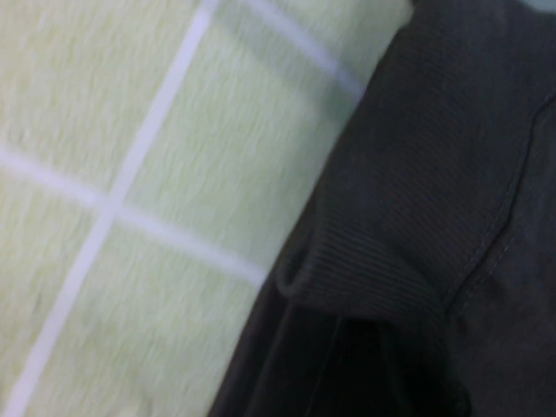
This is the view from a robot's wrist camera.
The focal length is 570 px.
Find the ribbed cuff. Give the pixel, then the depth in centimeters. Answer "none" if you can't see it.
(411, 226), 11.5 centimetres
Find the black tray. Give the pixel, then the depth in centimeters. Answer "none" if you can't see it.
none
